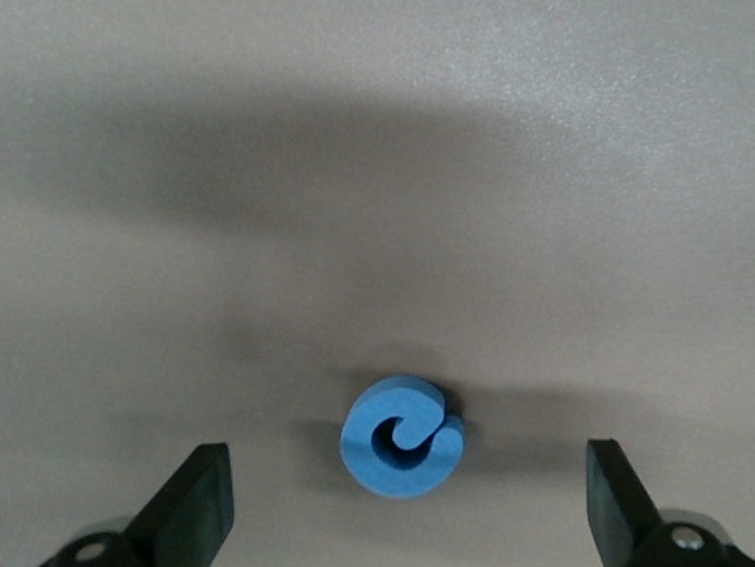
How wide should I open the fingers to get around the blue curled letter at x=400, y=440?
approx. 3.1 cm
What's the distance to the blue curled letter at x=400, y=440 from the camera position?
approx. 15.9 cm
